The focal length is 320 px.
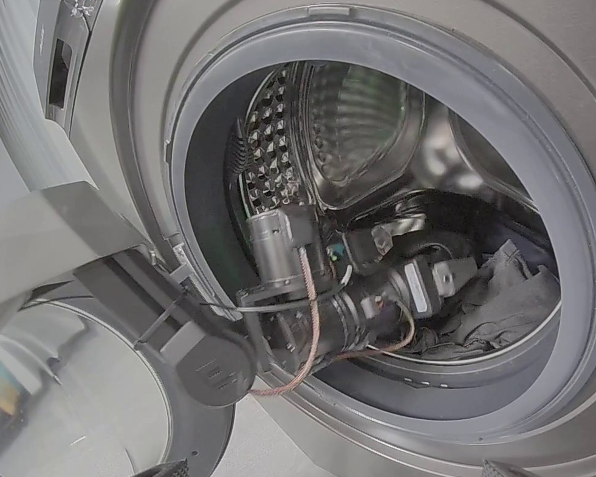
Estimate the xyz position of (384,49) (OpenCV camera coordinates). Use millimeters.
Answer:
(30, -71, 109)

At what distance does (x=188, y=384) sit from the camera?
0.187 m

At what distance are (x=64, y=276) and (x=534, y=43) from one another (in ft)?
0.833

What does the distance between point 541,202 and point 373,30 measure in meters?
0.089

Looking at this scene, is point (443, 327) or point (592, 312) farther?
point (443, 327)

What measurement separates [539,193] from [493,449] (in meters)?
0.212

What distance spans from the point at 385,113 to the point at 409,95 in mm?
44

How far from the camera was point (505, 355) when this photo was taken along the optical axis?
21.7 cm

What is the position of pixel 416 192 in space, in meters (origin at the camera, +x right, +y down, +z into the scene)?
(0.168, -0.070, 0.440)

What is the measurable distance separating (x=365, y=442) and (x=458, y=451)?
0.126 metres

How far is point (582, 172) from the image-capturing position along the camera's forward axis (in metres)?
0.084

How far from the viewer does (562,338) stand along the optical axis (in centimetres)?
11.3

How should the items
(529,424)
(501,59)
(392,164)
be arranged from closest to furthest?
(501,59), (529,424), (392,164)

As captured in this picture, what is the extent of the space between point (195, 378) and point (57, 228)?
12.8 centimetres

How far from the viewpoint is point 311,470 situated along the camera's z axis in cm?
55.1

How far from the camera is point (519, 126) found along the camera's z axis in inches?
3.64

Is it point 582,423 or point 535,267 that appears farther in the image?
point 535,267

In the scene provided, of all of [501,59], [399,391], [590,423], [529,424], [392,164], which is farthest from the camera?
[392,164]

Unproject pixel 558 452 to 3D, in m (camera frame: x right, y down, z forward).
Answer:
(0.178, 0.138, 0.138)

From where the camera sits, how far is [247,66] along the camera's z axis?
150mm

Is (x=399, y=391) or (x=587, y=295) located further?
(x=399, y=391)

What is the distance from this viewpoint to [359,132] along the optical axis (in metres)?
0.457

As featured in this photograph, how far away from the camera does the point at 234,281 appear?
0.319 metres
